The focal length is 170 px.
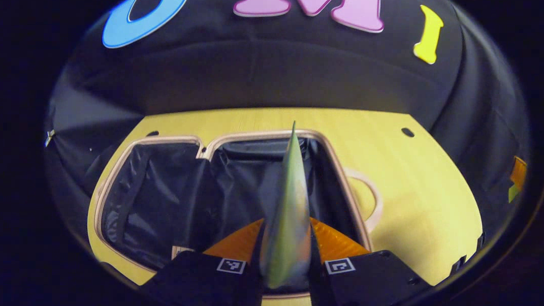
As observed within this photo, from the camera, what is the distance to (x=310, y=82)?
39.2 centimetres

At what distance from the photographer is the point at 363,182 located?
30.2cm

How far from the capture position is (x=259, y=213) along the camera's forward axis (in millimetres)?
257

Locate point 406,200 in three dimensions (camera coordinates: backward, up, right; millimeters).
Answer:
(-256, -125, 293)

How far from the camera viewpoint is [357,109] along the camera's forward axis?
1.594 feet

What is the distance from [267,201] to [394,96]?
558mm

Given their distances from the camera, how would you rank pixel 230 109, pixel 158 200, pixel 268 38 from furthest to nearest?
pixel 230 109 → pixel 268 38 → pixel 158 200

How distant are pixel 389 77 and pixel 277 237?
0.547 m

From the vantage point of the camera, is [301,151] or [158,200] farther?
[301,151]

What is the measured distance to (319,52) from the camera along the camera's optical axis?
31.0cm

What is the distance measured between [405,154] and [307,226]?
17.32 inches

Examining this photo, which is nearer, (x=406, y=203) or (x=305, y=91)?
(x=406, y=203)

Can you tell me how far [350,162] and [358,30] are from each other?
0.381 m

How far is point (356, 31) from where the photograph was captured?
244mm

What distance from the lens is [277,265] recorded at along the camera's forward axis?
73mm

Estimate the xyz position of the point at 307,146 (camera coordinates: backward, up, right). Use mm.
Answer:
(-326, 16, 71)

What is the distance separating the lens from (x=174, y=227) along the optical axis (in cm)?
17.3

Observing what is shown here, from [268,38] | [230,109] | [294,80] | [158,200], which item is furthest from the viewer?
[230,109]

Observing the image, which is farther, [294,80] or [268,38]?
[294,80]

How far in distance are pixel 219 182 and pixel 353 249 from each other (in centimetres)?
26.2

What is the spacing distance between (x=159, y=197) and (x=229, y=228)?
0.135m

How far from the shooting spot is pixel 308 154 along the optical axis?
33.2 centimetres

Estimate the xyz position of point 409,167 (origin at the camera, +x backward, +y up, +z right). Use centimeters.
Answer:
(-32.0, -5.2, 36.6)
